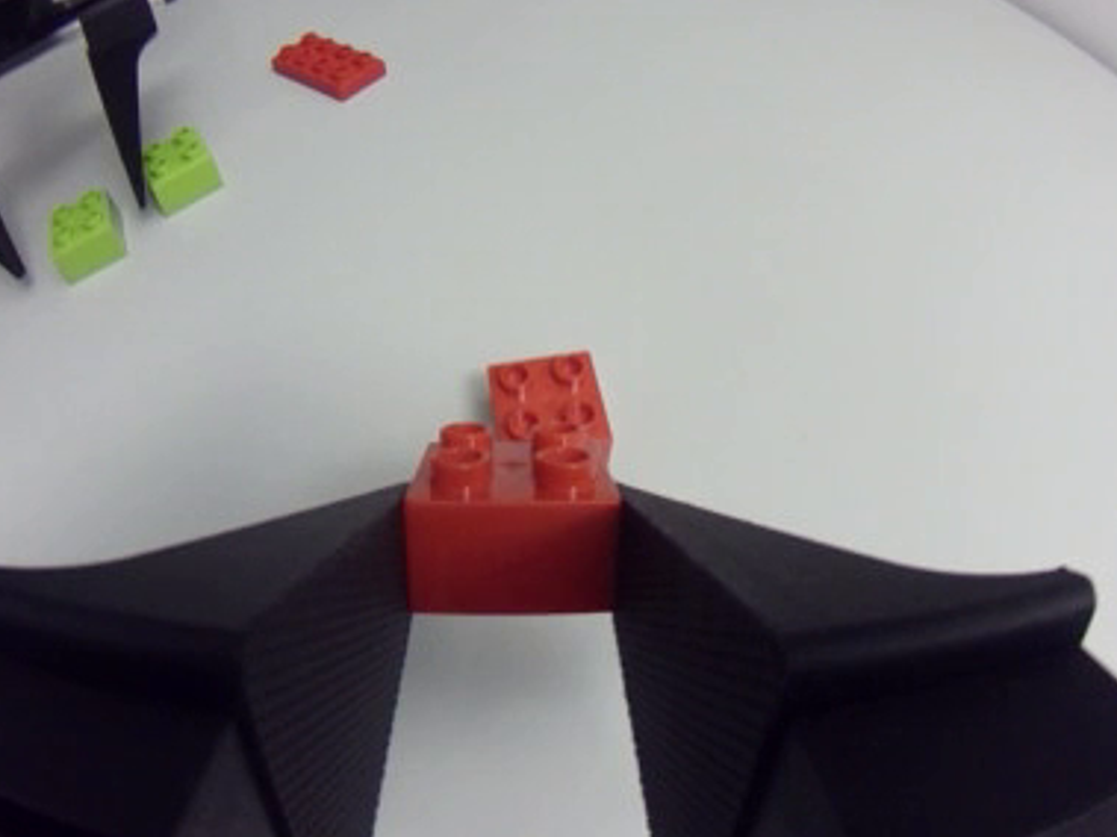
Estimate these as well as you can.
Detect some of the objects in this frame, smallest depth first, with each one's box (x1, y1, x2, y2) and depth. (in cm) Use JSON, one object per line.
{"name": "green toy brick", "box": [50, 189, 127, 283], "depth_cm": 24.2}
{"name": "green toy brick", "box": [141, 127, 221, 215], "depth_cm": 26.3}

